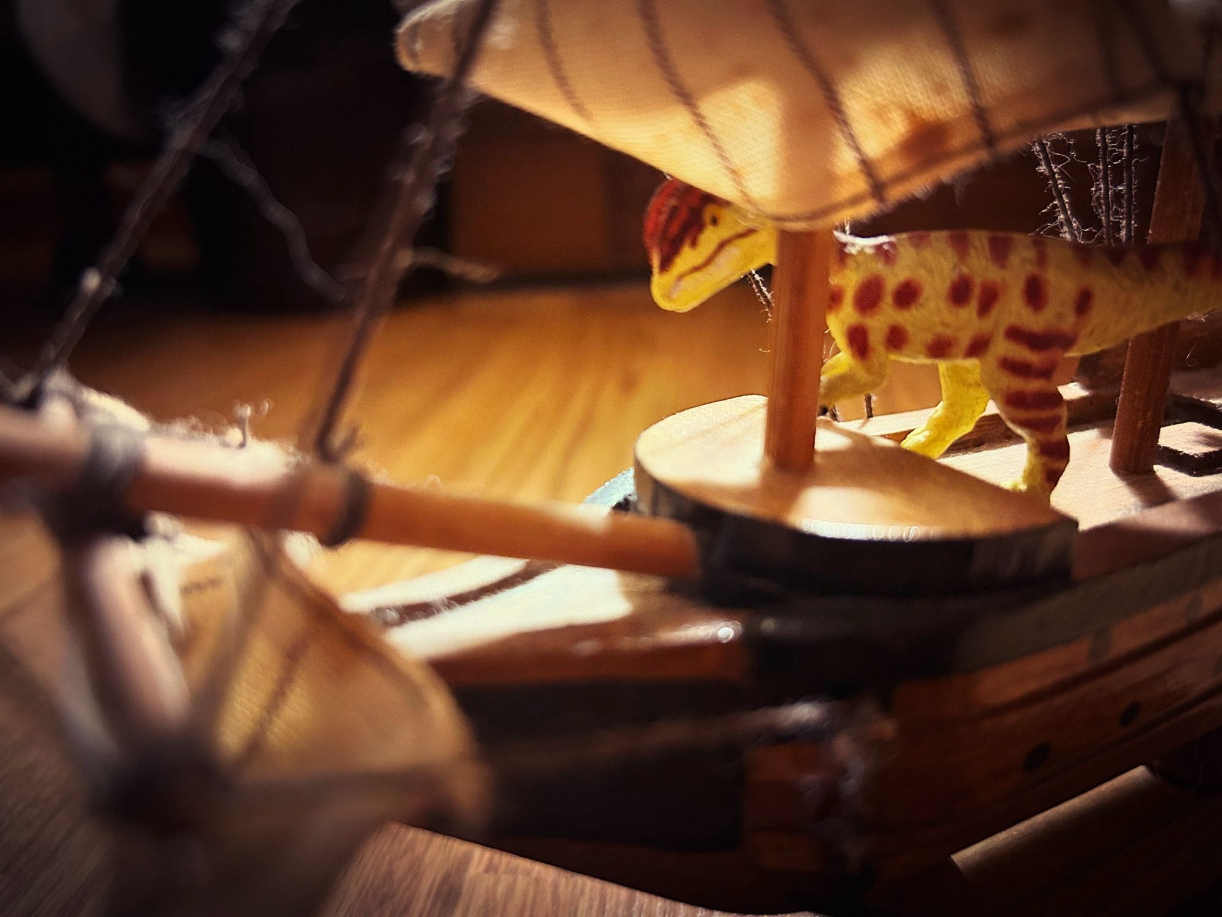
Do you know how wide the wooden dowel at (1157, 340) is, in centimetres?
about 0.6 cm
